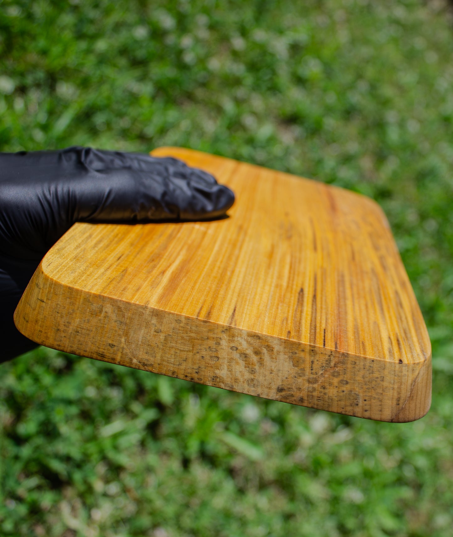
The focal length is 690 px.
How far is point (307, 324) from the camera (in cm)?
32.0
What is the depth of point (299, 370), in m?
0.31
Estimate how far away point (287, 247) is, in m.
0.38
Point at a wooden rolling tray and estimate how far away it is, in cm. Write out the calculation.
Position in the image: (246, 296)
Edges: (37, 270), (420, 318)
Apparent size = √((420 − 37)² + (318 − 270)²) = 386 px
True size ≈ 18.0 cm
Distance from the camera = focal length × true size ÷ apparent size = 690 × 18.0 ÷ 386 = 32.2 cm
